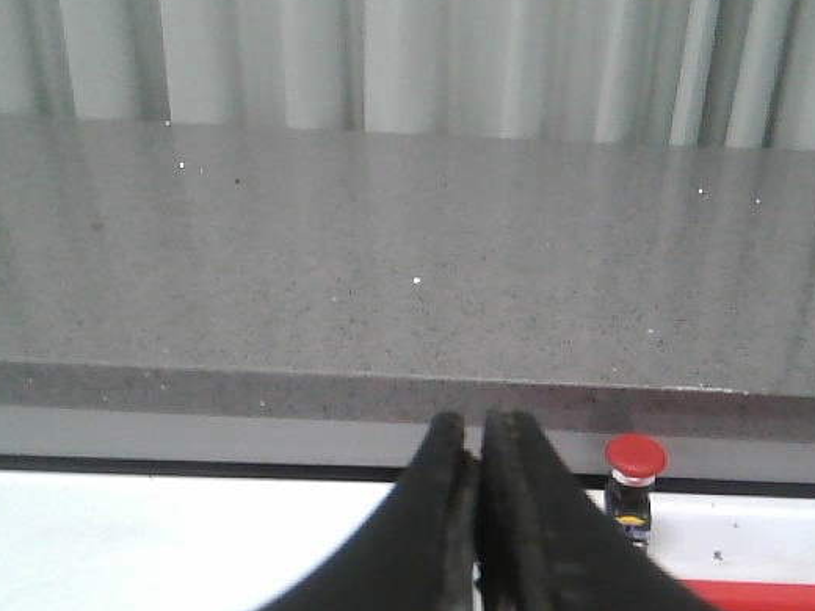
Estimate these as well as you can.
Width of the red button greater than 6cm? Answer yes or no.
No
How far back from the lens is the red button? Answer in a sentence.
The estimated depth of the red button from the camera is 49.1cm.
